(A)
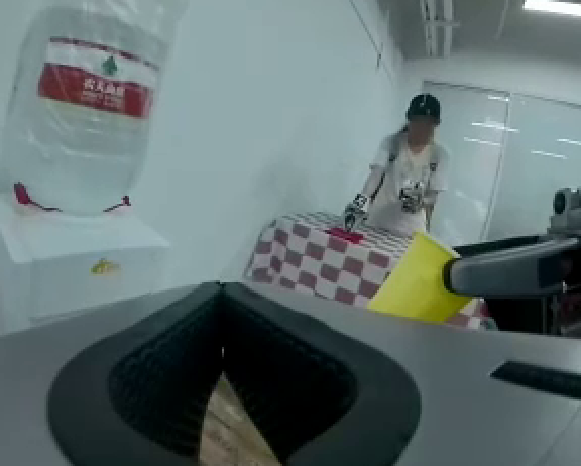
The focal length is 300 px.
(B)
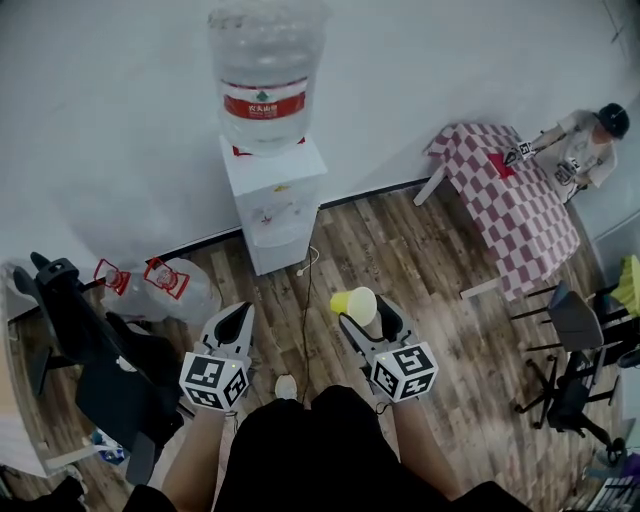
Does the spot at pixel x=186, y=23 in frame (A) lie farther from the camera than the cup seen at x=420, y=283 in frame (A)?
Yep.
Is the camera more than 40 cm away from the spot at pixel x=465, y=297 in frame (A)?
Nope.
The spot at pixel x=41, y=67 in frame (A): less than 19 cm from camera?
Nope.
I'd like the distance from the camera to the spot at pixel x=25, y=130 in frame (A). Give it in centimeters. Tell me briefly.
About 31.5 cm from the camera.
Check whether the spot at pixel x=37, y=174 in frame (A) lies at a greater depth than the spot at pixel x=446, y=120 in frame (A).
Nope.
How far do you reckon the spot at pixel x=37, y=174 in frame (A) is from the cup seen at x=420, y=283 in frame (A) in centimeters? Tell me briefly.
Just about 49.1 cm.
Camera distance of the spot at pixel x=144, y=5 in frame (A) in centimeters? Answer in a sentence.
I'd say 33.3 cm.
